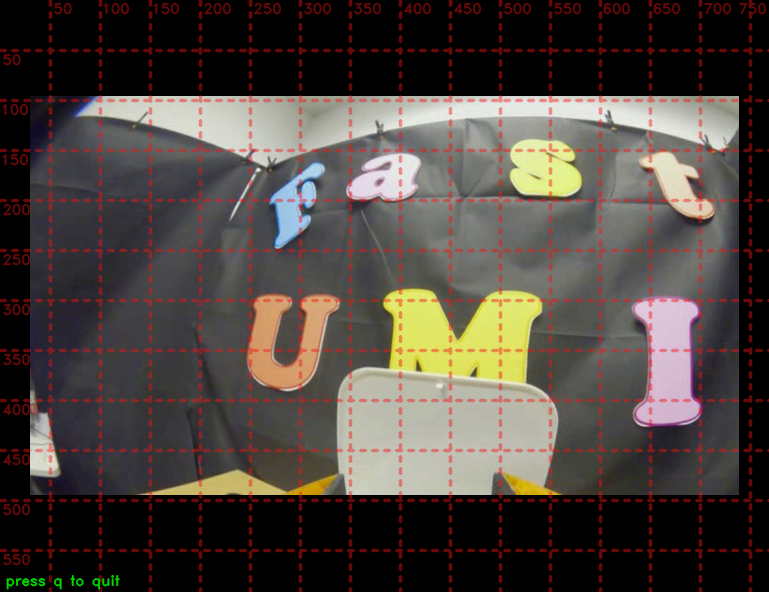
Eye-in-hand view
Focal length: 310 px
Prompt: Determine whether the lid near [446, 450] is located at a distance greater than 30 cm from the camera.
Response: No.

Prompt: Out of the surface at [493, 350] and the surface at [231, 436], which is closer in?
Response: The surface at [493, 350].

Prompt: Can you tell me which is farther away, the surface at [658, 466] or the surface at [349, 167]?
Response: The surface at [349, 167].

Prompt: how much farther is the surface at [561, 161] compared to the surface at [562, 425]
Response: Approx. 20.9 cm.

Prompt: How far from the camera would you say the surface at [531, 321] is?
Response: Approx. 55.8 cm.

